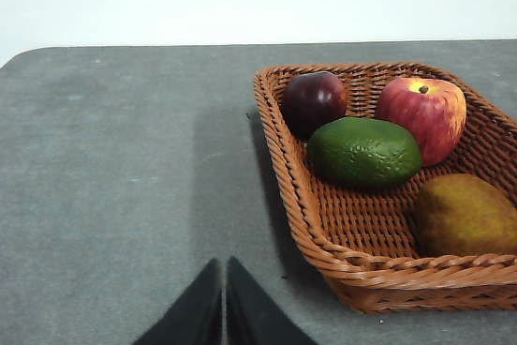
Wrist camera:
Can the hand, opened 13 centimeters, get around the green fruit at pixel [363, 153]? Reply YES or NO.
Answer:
YES
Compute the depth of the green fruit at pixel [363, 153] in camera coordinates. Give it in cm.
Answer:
It's roughly 30.9 centimeters from the lens.
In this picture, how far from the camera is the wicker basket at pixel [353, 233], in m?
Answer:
It's 0.297 meters away.
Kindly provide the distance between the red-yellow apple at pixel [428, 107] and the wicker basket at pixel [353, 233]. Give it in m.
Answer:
The distance is about 0.121 meters.
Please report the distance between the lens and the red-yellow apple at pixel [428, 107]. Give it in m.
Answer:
I'd say 0.333 meters.
